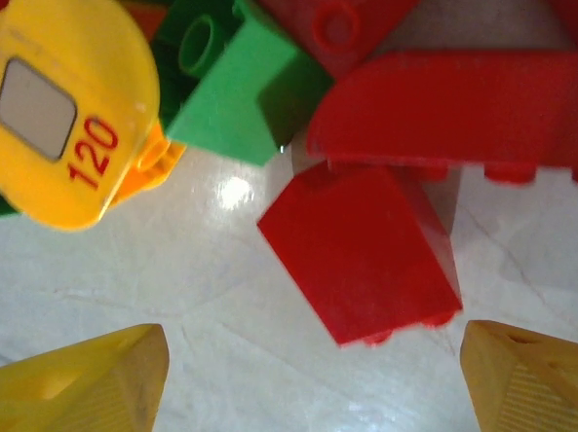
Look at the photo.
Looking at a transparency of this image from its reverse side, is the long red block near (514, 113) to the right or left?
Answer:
left
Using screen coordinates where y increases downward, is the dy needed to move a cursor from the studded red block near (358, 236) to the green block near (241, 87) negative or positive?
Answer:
negative
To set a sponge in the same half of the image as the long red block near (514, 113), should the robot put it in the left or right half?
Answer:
right
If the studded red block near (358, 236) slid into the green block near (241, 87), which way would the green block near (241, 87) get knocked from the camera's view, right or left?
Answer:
left
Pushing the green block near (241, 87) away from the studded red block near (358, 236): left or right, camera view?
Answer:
left
